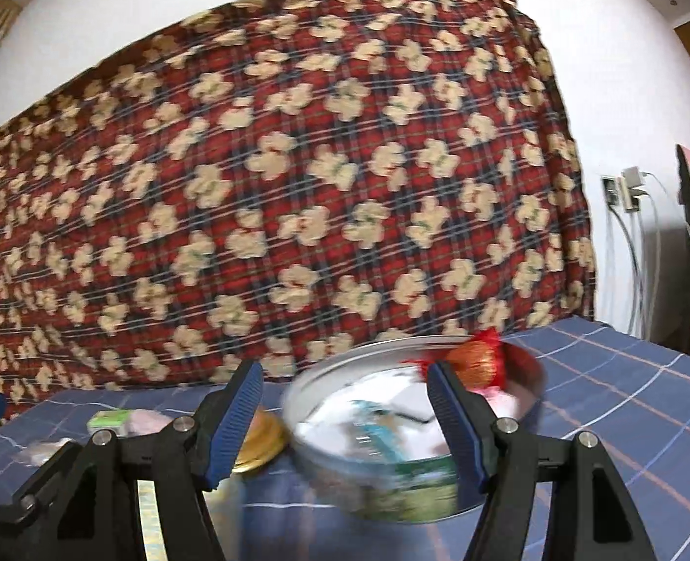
i need the depth for the point at (282, 134)
Measure in cm.
42.4
Give the depth of the point at (118, 337) relative to the camera. Measure in cm.
43.6
Estimate how far from the lens the point at (336, 82) is. Measure in cm.
41.7
How far away does the point at (519, 102) sit from the point where this was shot, in cm?
47.5
What's the distance to the point at (436, 196) from the camera position, in cm?
48.1
